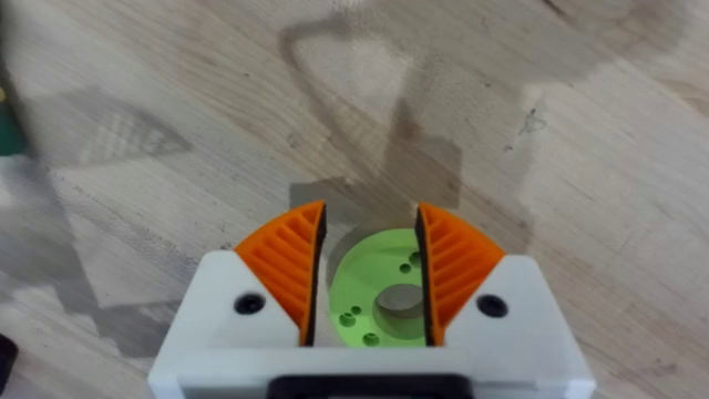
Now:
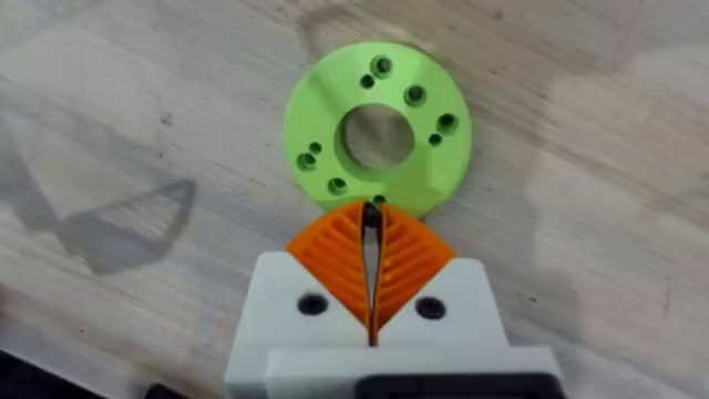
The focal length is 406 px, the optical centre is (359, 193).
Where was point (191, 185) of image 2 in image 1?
hidden
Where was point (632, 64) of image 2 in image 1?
[617, 274]
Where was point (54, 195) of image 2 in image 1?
[101, 287]
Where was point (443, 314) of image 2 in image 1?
on the gripper
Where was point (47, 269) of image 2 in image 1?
[75, 345]
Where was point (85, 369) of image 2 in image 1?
out of view
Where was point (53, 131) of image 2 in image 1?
[115, 237]
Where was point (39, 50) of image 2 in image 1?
[120, 174]
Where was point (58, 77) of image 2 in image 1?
[132, 197]
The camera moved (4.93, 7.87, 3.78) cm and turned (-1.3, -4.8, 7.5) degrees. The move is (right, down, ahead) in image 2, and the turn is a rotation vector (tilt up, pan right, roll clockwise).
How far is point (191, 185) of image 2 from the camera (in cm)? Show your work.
In image 1: hidden, so can't triangulate
Depth by eye ≈ 24.0 cm
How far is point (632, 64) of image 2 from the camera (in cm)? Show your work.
In image 1: (617, 274)
Lens distortion: small
With the camera's turn undone = (617, 274) rotated by (1.3, 4.8, -7.5) degrees = (675, 231)
Parallax in y = 231 - 64 = 167 px
Pixels from centre = 231 - 193 = 38 px
Depth = (focal length × move down - pixels from centre × move ahead) / parallax = (406 × 7.87 - 38 × 3.78) / 167 = (3195.22 - 143.64) / 167 = 3051.58 / 167 = 18.3 cm
